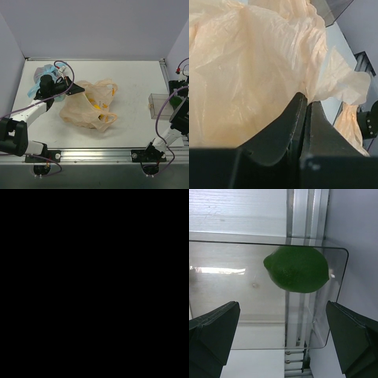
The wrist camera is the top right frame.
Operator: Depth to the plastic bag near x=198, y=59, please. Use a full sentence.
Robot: From the lens, the plastic bag near x=198, y=59 is about 0.234 m away.
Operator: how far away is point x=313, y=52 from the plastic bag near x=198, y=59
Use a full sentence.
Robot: Going straight from the plastic bag near x=198, y=59 to point x=313, y=52 covers 0.115 m.
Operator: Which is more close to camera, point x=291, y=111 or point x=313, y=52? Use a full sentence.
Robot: Of point x=291, y=111 and point x=313, y=52, nearest the camera position is point x=291, y=111.
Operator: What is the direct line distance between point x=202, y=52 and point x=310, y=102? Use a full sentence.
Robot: The actual distance between point x=202, y=52 and point x=310, y=102 is close to 0.136 m.
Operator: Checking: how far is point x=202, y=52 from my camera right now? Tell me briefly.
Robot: The depth at point x=202, y=52 is 0.233 m.
